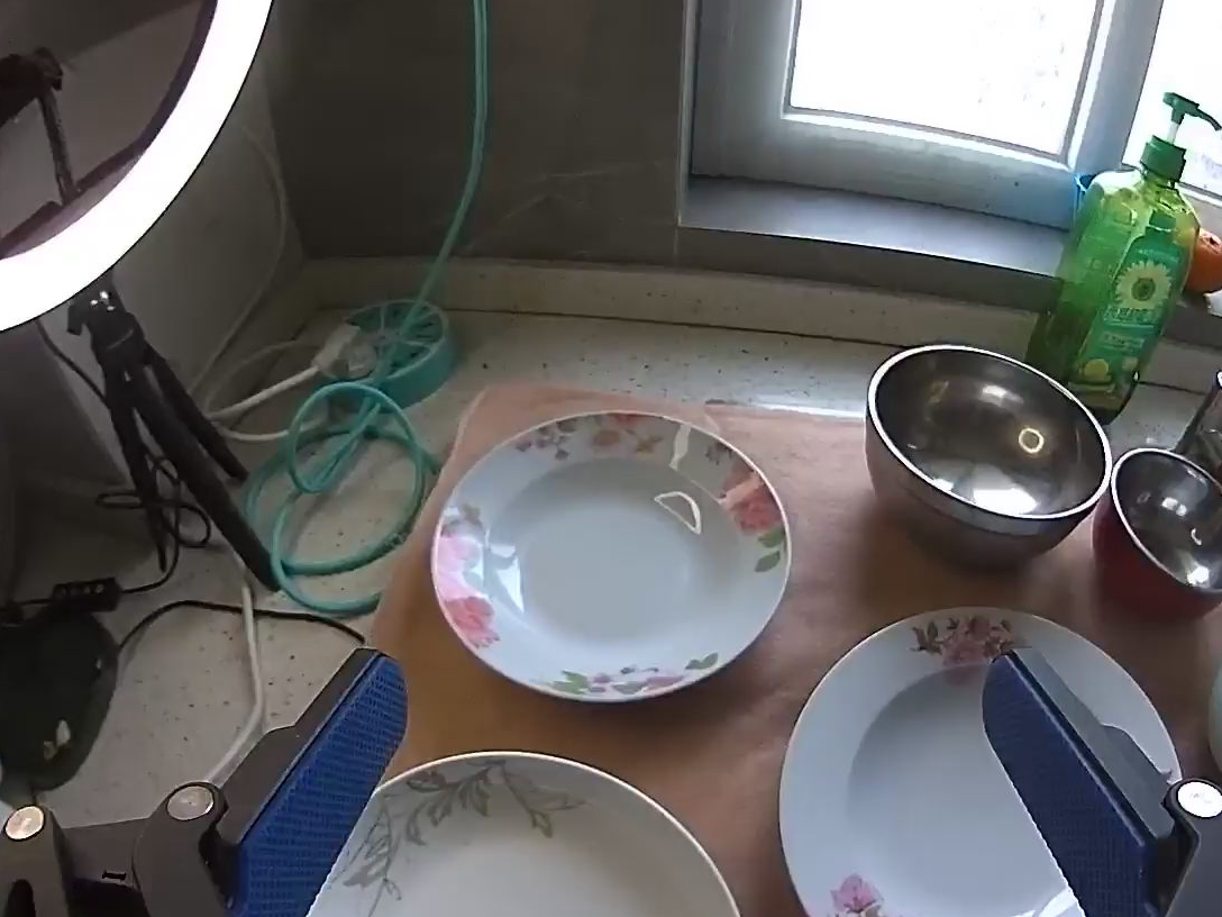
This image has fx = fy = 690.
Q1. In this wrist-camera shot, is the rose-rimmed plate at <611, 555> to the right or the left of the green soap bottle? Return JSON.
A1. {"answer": "left"}

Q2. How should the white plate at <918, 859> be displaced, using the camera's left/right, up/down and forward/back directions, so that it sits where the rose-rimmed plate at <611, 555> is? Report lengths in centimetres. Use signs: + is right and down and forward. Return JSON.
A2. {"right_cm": -14.1, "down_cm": -12.0, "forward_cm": 11.6}

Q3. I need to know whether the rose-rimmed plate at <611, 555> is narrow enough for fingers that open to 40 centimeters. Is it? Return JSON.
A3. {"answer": true}

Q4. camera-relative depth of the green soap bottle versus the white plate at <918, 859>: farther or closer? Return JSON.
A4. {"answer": "farther"}

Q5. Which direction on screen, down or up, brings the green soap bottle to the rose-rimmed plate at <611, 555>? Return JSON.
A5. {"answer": "down"}

